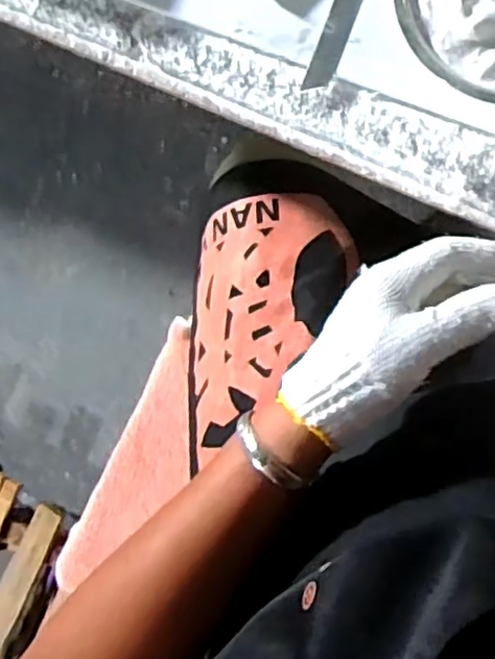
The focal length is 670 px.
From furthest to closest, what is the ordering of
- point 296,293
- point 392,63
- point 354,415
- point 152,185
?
point 152,185
point 296,293
point 392,63
point 354,415

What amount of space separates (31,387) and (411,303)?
1068 mm

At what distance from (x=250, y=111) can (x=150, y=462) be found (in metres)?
0.339

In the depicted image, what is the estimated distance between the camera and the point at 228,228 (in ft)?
1.859

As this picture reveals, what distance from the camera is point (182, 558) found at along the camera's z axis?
36.4 cm

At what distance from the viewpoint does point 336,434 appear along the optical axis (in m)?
0.358

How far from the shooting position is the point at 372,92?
0.416m

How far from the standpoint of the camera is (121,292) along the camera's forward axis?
1299mm

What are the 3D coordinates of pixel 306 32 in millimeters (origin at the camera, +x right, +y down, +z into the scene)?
(39, -195, 418)

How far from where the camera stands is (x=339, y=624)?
246 millimetres

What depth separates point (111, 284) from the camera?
1.301m

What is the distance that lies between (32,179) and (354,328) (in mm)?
1089

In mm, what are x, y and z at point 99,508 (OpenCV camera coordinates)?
(-129, 158, 643)

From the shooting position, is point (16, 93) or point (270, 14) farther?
point (16, 93)

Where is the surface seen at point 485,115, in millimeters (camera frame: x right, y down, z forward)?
(149, -136, 393)

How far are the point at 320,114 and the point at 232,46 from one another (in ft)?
0.251

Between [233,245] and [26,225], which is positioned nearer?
[233,245]

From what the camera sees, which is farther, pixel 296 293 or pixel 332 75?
pixel 296 293

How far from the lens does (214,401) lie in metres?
0.532

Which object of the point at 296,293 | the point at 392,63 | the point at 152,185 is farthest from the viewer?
the point at 152,185

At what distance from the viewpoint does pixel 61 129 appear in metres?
1.287

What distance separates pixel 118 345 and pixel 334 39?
0.961 metres

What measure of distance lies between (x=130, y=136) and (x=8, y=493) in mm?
656
